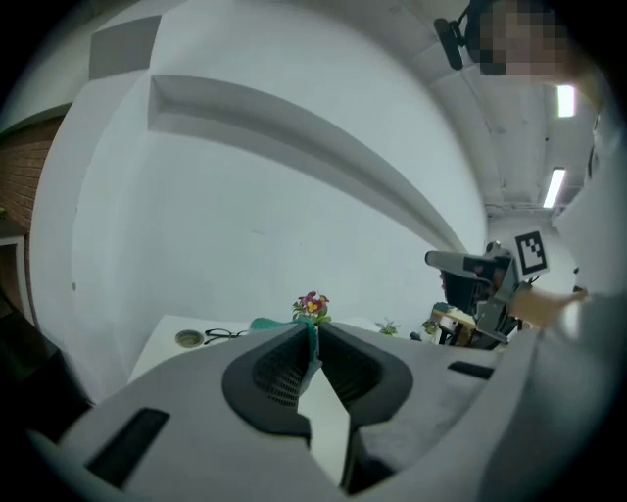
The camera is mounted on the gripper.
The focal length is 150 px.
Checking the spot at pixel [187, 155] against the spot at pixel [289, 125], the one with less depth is the spot at pixel [187, 155].
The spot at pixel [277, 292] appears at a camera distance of 593 mm.
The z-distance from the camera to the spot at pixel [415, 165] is 680 mm.
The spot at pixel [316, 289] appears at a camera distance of 666 mm.
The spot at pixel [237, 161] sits 480 mm from the camera.
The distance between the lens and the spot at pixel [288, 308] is 616 mm.
